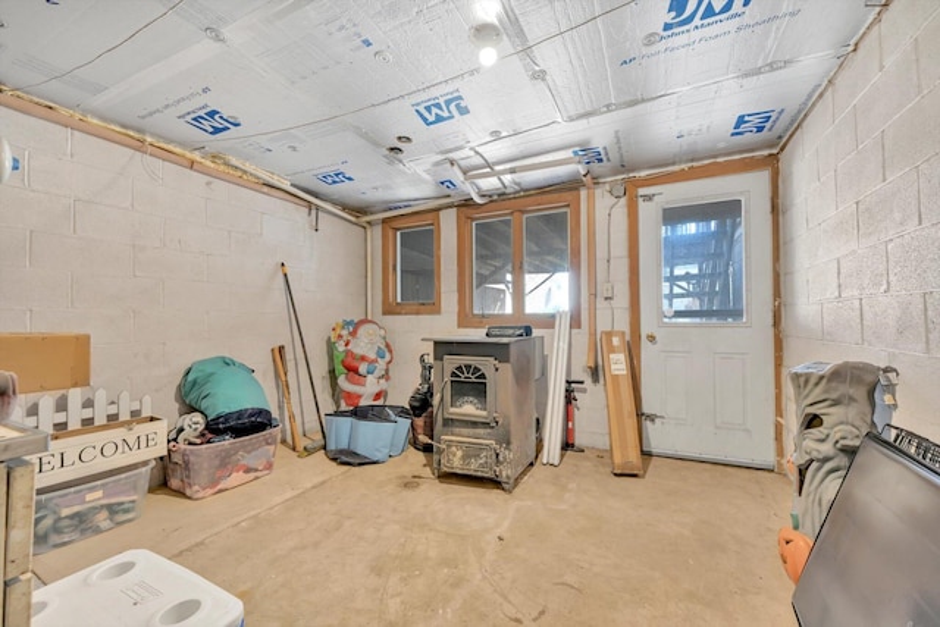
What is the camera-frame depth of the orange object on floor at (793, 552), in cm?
139.3
